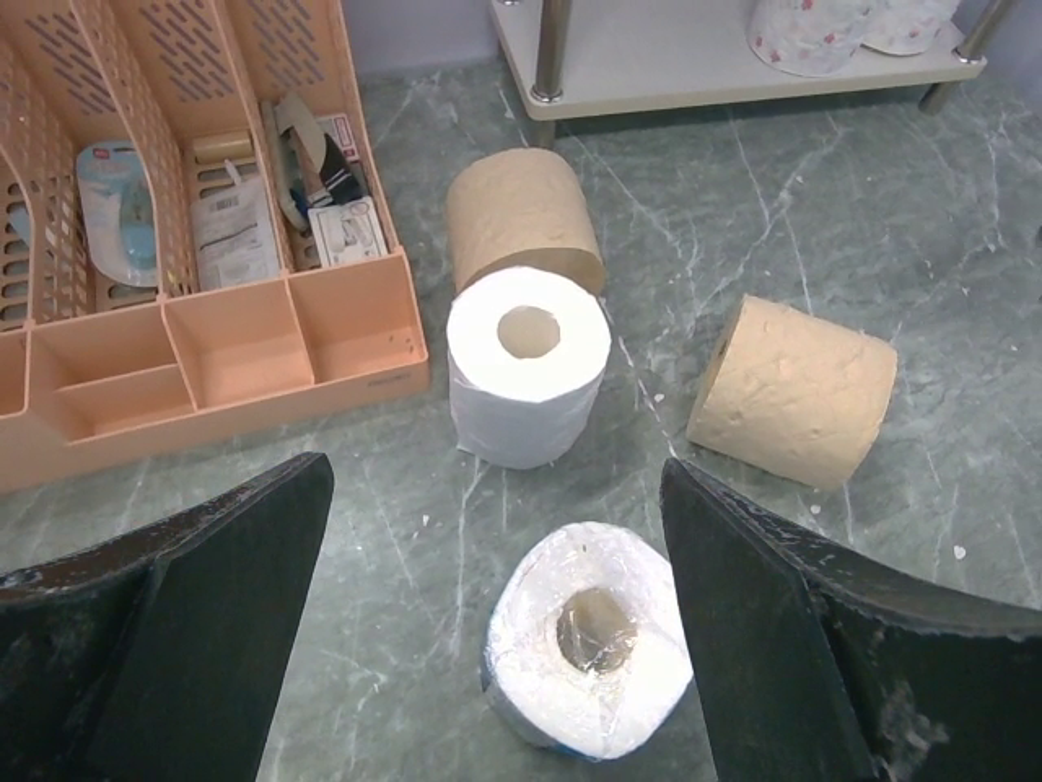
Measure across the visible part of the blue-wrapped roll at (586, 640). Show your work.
True size ≈ 9.7 cm
Edges: (502, 598), (684, 689)
Size in the image = √((684 − 502)² + (689 − 598)²) = 203 px
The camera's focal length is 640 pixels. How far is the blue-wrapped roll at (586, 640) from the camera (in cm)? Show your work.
Distance from the camera = focal length × true size / size in the image = 640 × 9.7 / 203 = 30.6 cm
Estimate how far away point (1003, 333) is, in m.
0.566
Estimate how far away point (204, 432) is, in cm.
45.0
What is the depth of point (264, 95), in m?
0.583
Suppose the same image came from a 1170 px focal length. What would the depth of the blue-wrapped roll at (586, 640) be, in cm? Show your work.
Distance from the camera = focal length × true size / size in the image = 1170 × 9.7 / 203 = 55.9 cm
